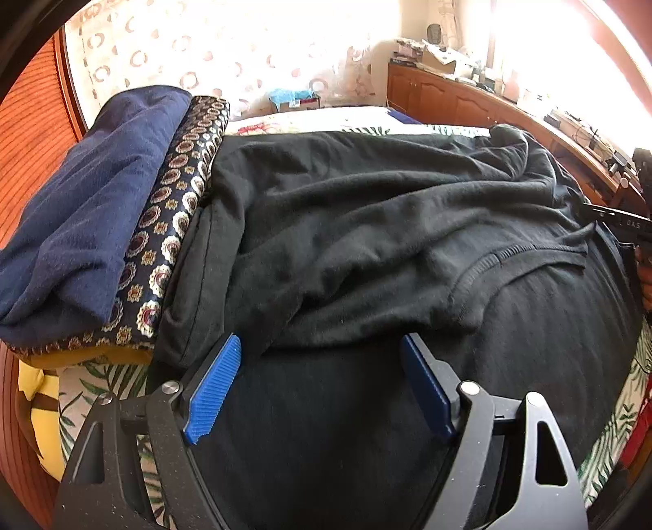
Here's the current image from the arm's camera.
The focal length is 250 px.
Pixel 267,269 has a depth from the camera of 13 cm.
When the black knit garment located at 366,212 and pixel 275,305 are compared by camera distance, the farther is the black knit garment located at 366,212.
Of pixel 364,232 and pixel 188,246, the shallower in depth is pixel 188,246.
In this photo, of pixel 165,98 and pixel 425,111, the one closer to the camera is pixel 165,98.
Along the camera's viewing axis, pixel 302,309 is 13 cm out.
